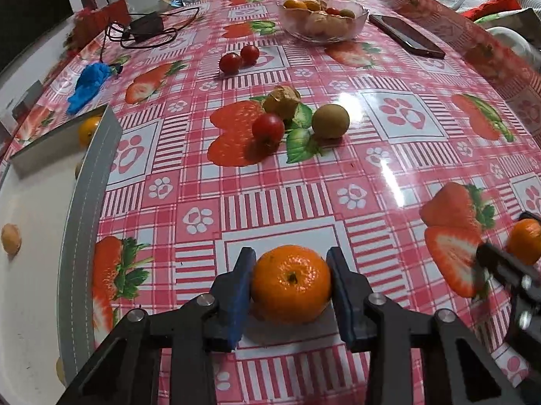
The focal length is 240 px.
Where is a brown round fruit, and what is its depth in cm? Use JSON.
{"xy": [331, 120], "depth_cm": 15.6}
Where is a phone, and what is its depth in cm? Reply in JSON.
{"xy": [411, 39], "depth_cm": 27.9}
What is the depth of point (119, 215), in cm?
14.0
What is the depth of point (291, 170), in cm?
15.6
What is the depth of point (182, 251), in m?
0.128
